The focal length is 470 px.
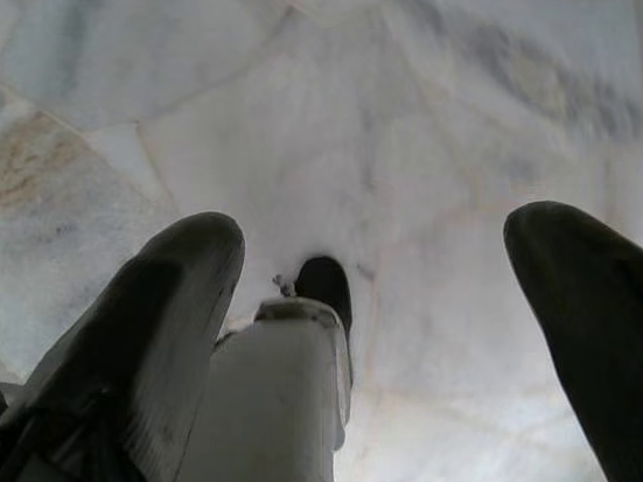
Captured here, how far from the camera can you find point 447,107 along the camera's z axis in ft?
2.086

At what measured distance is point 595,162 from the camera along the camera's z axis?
63.6cm

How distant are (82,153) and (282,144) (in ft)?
0.956

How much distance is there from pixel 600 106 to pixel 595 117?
0.016 meters

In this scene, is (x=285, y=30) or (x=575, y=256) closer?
(x=575, y=256)

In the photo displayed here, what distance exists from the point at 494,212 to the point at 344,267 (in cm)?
21.8

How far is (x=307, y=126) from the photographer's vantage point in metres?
0.645

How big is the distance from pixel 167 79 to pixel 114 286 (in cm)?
65.6

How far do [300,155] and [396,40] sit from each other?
20.5 cm

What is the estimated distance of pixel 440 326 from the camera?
646 mm

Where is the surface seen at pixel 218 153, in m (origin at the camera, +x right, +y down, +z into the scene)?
(-0.144, -0.122, 0.655)

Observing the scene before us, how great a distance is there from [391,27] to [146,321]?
0.659 metres

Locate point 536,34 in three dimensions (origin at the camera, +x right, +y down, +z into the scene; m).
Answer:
(0.293, -0.282, 0.631)

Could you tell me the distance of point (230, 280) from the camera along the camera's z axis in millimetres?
97

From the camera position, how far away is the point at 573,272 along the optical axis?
78 millimetres

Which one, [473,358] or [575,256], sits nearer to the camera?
[575,256]

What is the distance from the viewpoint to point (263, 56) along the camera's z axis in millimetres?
646

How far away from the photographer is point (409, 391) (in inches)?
25.74

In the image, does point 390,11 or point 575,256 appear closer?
point 575,256

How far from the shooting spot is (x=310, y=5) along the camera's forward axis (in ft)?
2.100

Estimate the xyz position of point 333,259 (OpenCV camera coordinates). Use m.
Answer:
(0.016, 0.026, 0.651)
